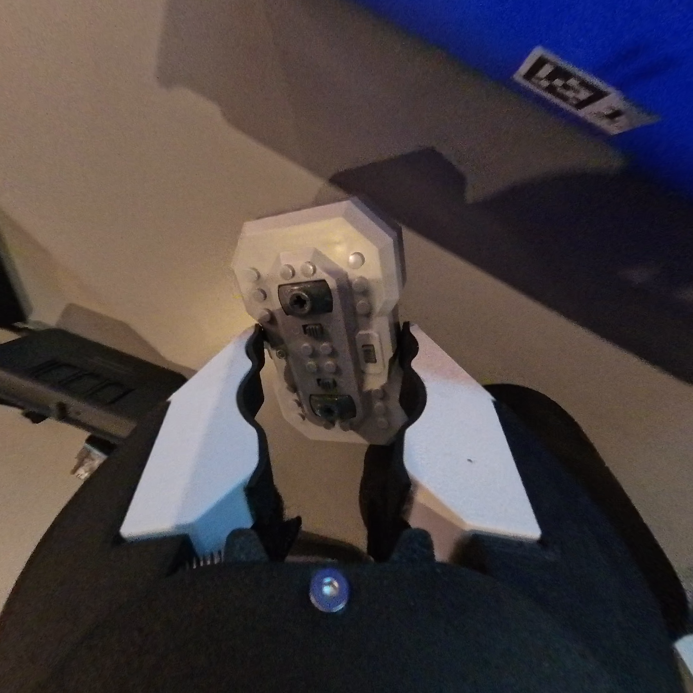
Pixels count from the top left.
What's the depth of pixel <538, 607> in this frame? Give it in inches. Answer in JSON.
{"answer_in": 2.0}
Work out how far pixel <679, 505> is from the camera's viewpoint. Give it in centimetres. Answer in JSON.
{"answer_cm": 18.9}
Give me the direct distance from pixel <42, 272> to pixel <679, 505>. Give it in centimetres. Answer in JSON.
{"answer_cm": 41.6}
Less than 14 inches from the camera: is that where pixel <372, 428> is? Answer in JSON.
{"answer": true}
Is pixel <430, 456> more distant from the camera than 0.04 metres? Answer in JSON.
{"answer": true}
